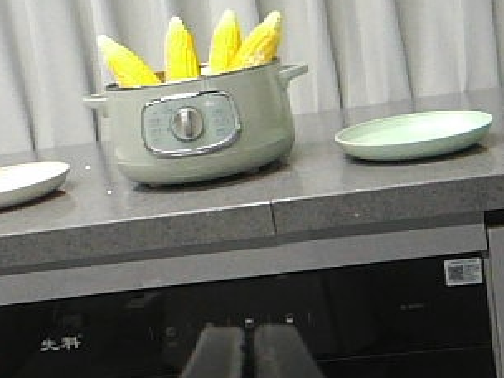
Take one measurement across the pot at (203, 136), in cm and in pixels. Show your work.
True size ≈ 12.2 cm
Opposite edges: (194, 79), (210, 177)
Size in the image = √((210 - 194)² + (177 - 79)²) = 99 px
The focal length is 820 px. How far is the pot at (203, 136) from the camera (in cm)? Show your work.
Depth = focal length · true size / size in the image = 820 · 12.2 / 99 = 101.1 cm
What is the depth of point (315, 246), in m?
0.932
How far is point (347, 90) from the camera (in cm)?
153.6
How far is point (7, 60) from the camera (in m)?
1.585
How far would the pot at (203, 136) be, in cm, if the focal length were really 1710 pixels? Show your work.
Depth = focal length · true size / size in the image = 1710 · 12.2 / 99 = 210.7 cm
